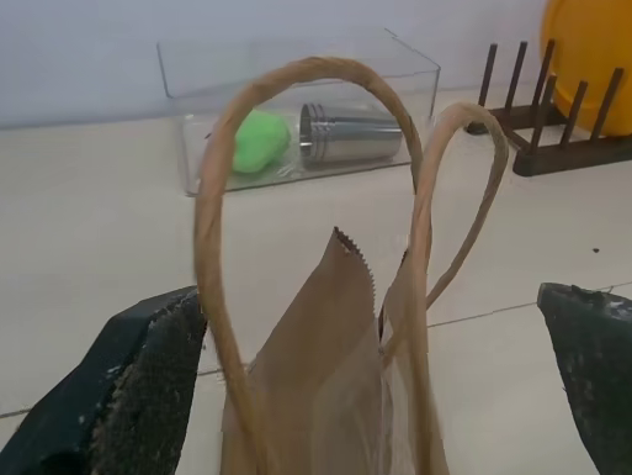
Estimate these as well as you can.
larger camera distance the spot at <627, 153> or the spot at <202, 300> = the spot at <627, 153>
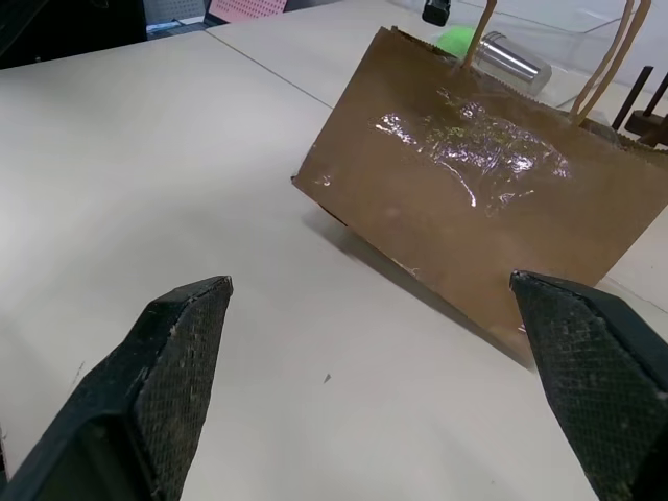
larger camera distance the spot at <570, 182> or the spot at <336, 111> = the spot at <336, 111>
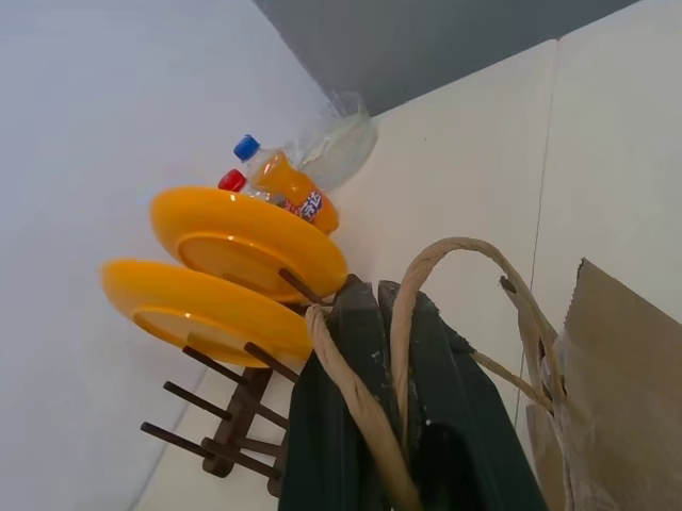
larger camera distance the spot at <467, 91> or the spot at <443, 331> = the spot at <467, 91>
